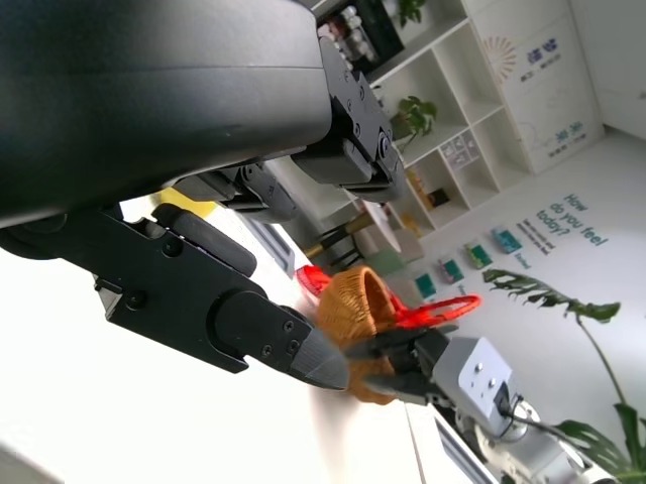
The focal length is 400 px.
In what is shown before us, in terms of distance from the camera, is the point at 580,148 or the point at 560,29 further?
the point at 580,148

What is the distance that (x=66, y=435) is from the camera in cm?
20.9

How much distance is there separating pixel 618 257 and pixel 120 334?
10.756ft

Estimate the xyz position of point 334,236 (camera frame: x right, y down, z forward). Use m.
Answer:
(0.048, -0.045, 3.081)

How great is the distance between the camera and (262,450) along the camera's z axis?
334 mm

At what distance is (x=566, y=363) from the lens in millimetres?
2490

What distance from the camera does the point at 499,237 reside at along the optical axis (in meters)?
3.510

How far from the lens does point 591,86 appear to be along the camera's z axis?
3369 mm

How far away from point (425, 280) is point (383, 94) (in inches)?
69.62

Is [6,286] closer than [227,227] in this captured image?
Yes

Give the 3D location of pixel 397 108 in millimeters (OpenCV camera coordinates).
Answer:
(649, -1266, 3768)

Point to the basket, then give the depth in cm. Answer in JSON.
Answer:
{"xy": [353, 308], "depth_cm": 51.1}

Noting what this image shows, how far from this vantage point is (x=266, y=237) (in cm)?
61.8

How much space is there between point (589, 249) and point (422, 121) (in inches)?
71.03

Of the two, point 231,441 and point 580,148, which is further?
point 580,148

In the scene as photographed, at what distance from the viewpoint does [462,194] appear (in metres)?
3.992

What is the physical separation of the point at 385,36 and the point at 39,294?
358.5cm

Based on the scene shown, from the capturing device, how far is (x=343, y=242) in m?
3.749
